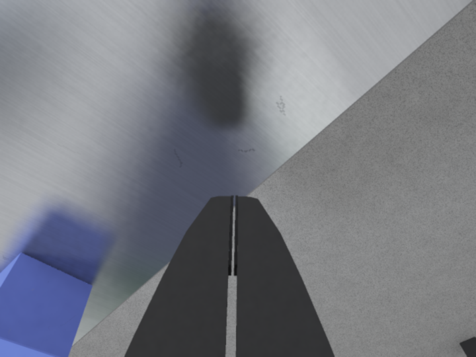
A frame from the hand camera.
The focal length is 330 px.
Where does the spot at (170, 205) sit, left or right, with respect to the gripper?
Left.
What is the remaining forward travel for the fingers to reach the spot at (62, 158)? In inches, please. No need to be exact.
1 in in the pointing direction.
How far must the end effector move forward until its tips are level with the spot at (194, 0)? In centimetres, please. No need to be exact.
3 cm along the approach axis.
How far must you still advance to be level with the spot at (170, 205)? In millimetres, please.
Roughly 28 mm.
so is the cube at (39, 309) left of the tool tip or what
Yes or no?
Yes.
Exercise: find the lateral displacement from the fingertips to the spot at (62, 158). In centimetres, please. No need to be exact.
Around 7 cm to the left.
